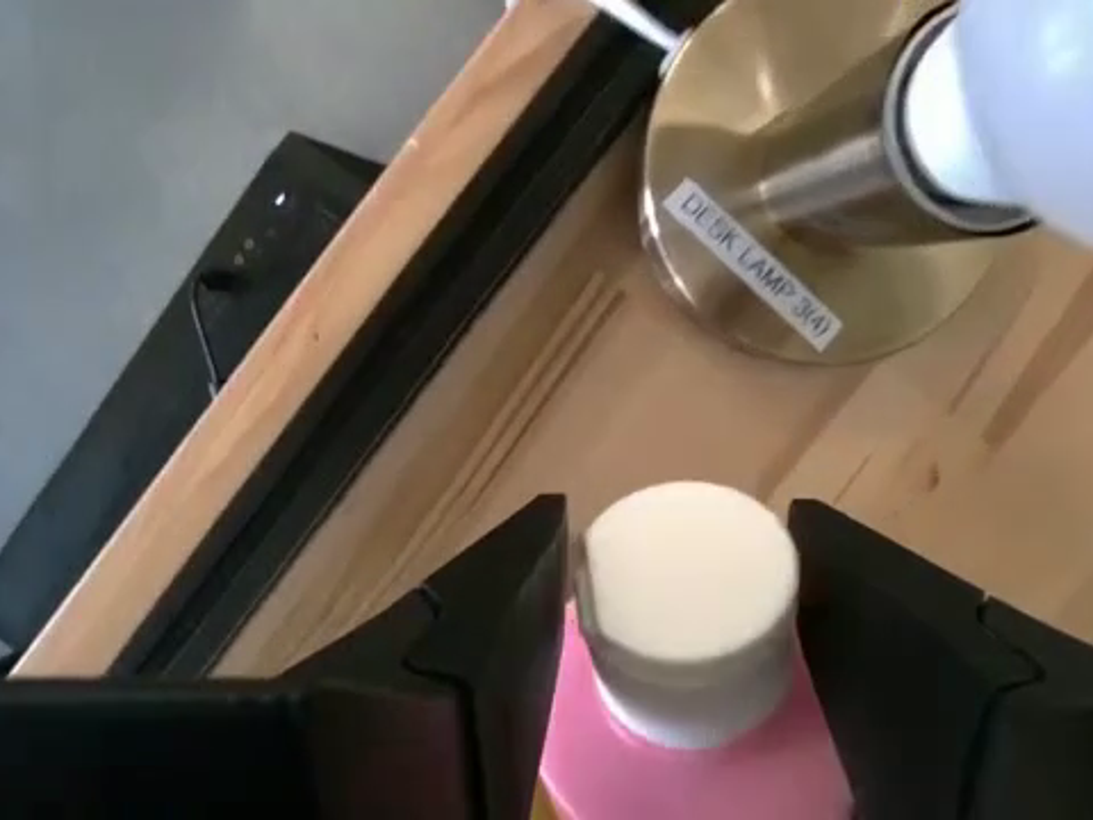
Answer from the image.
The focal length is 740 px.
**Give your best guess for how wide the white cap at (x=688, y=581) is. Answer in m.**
Maybe 0.025 metres.

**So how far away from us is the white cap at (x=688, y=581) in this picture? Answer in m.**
Maybe 0.089 metres.

